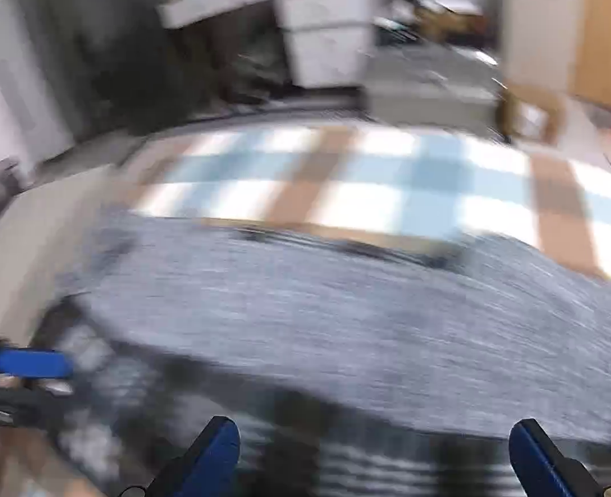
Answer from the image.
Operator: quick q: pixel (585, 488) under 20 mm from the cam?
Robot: no
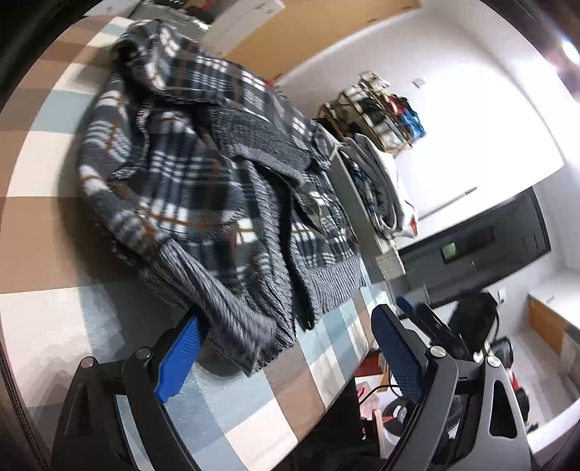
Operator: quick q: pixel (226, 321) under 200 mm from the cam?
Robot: yes
